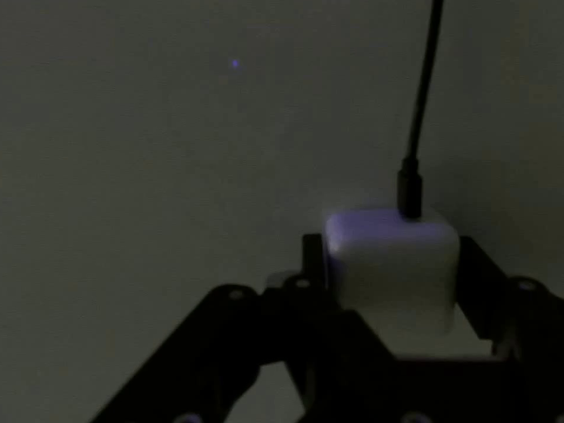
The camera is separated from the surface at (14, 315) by 0.19 meters.
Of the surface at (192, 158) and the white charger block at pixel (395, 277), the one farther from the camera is the surface at (192, 158).
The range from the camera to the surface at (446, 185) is 0.16 meters.
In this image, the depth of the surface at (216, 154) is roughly 0.16 meters.
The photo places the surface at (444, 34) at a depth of 0.15 meters.
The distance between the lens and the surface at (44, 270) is 0.18 meters.
